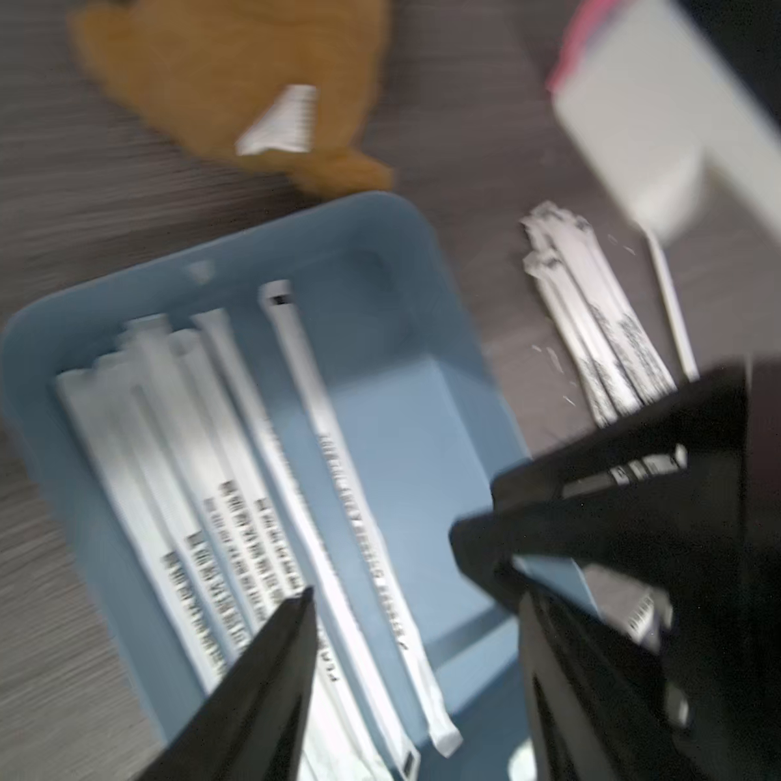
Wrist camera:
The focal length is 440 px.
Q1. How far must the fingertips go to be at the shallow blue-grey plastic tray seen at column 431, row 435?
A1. 6.0 inches.

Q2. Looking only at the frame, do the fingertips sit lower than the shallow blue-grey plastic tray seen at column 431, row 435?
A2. Yes.

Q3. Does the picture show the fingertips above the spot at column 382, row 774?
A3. Yes.

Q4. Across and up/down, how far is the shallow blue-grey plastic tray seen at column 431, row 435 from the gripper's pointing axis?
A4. Right by 0.5 inches, then down by 2.0 inches.

